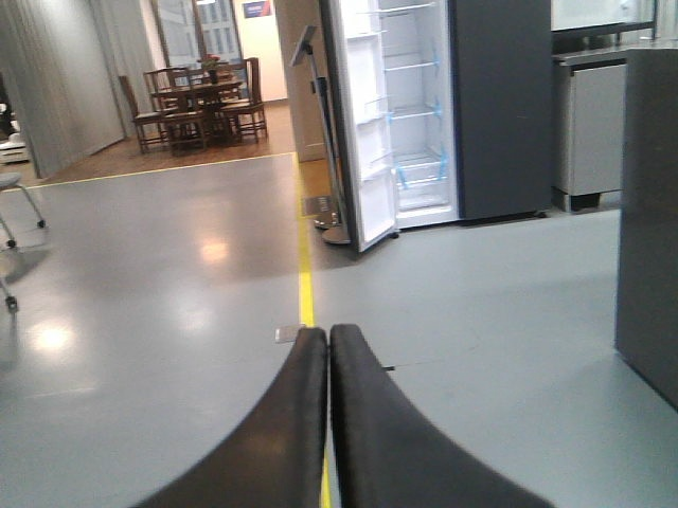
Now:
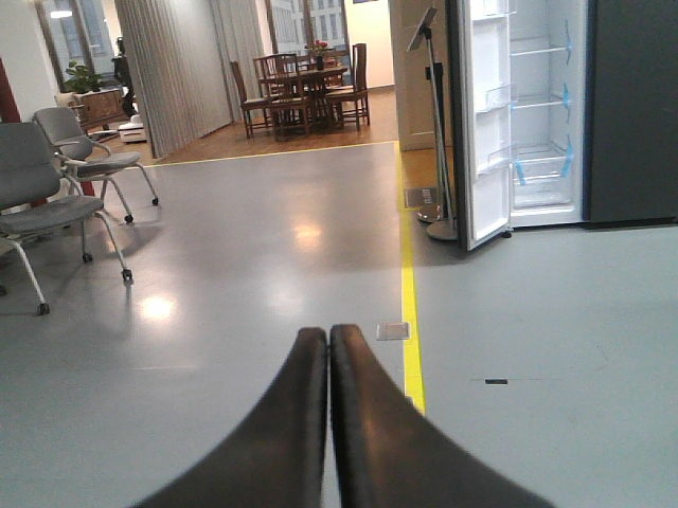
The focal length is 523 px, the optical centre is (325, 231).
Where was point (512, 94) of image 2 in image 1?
[389, 106]
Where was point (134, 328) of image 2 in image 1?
[22, 356]
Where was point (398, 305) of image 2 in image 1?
[298, 308]
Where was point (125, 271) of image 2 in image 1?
[9, 298]
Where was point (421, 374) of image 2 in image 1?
hidden
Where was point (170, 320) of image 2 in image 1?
[62, 344]
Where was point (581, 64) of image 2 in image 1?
[447, 78]
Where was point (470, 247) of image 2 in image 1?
[362, 248]
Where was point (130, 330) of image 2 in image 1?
[18, 359]
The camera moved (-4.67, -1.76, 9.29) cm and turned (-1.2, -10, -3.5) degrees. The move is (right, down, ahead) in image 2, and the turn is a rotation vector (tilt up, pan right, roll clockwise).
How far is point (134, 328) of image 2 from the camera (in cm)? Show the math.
Match in image 1: (22, 356)
Lens distortion: small
With the camera's turn undone = (22, 356) rotated by (1.2, 10, 3.5) degrees = (129, 321)
Disparity in y = 321 − 328 = -7 px, too small to triangulate
Depth ≈ 225.5 cm
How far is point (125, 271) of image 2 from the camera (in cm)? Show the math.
Match in image 1: (9, 298)
Lens distortion: small
With the camera's turn undone = (9, 298) rotated by (1.2, 10, 3.5) degrees = (120, 267)
Disparity in x = 120 − 125 = -5 px, too small to triangulate
Depth ≈ 280.0 cm
